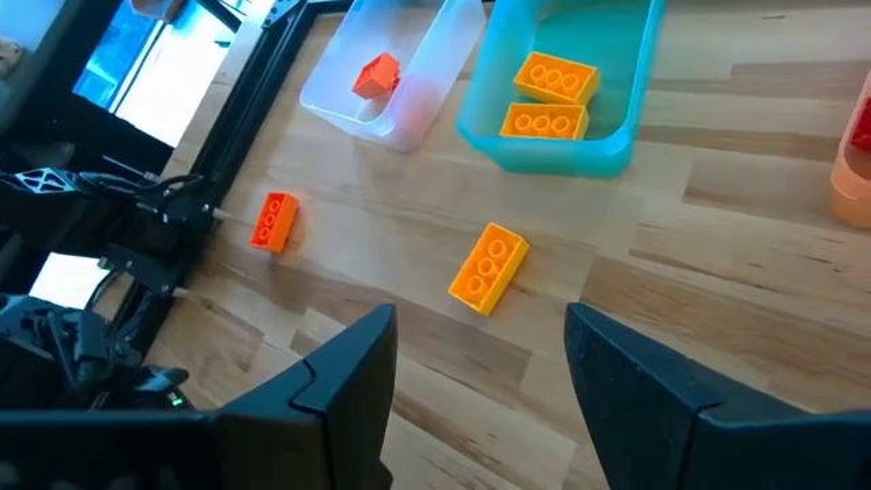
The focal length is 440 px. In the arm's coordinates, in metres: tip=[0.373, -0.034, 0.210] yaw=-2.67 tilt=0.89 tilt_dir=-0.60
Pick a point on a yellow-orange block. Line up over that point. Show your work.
Yellow-orange block: pixel (489, 267)
Going straight down, the gripper lands at: (634, 387)
Offset right in the picture ≈ -0.090 m
Offset up in the picture ≈ 0.092 m
Picture right, in the arm's axes = (cos(yaw), sin(yaw)) = (cos(-2.67), sin(-2.67)) = (-0.891, -0.454)
Picture up, in the arm's axes = (-sin(yaw), cos(yaw)) = (0.454, -0.891)
Move = offset right × picture right + offset up × picture up = -0.090 × (-0.891, -0.454) + 0.092 × (0.454, -0.891) = (0.122, -0.041) m
Goal = tip + move = (0.373, -0.034) + (0.122, -0.041) = (0.495, -0.075) m
Length of the move = √(0.122² + (-0.041)²) = 0.129 m
Lined up already (within 0.02 m)? 0.129 ≥ 0.02, so no
